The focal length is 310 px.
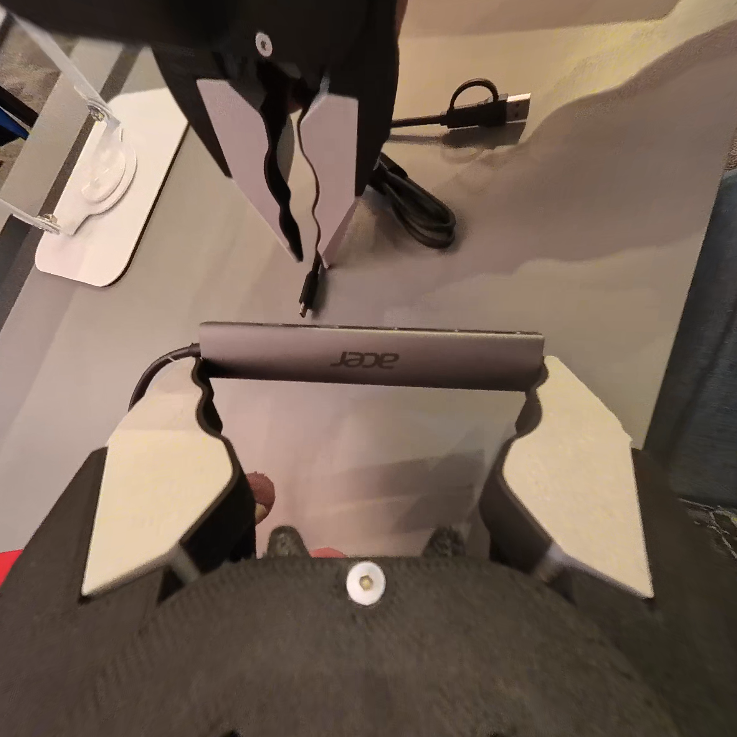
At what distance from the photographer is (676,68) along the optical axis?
0.546 feet

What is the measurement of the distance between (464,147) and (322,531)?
0.254 meters

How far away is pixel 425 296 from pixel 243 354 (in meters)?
0.116

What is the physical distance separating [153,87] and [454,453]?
19.78 inches

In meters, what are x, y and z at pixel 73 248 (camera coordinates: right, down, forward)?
(-0.313, -0.127, 0.328)

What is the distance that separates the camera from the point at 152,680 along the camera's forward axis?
0.040m

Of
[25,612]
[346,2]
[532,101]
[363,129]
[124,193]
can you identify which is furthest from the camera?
[124,193]

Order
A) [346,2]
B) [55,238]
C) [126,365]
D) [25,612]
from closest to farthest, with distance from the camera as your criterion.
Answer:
[25,612] < [346,2] < [126,365] < [55,238]

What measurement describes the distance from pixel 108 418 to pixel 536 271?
0.336 meters

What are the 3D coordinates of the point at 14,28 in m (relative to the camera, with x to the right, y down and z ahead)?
(-3.169, -3.035, 2.764)

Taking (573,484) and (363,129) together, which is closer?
(573,484)

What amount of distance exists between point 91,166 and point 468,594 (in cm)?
50.2

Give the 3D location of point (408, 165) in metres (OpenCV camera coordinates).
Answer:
(0.027, -0.139, 0.212)

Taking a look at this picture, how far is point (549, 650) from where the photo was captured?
1.66 inches

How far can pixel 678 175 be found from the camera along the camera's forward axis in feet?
0.510

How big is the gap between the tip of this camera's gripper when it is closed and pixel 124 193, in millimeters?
345

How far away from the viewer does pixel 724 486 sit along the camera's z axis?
5.89 inches

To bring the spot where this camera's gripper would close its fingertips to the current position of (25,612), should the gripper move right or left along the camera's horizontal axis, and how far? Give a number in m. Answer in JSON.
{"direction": "left", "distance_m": 0.055}

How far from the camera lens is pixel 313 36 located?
10.4 centimetres

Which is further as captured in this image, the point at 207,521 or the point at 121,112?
the point at 121,112

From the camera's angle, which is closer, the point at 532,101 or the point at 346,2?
the point at 346,2

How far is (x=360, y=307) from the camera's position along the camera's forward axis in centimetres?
20.1

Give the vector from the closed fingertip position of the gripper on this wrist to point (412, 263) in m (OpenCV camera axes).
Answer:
(0.027, -0.056, 0.053)

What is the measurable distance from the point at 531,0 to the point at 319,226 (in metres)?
0.216

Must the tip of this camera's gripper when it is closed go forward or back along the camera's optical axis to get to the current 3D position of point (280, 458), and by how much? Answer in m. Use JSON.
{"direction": "forward", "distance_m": 0.055}

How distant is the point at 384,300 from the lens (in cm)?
19.7

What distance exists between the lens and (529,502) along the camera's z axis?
6.5 centimetres
